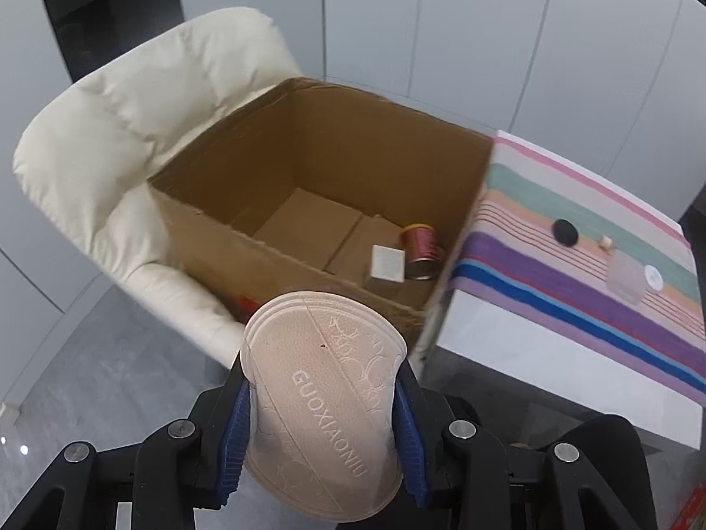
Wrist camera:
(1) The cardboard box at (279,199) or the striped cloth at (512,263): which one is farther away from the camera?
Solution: The cardboard box
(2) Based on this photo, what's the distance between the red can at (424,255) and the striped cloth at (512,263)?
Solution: 14.6cm
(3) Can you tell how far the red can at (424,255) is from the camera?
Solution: 48.2cm
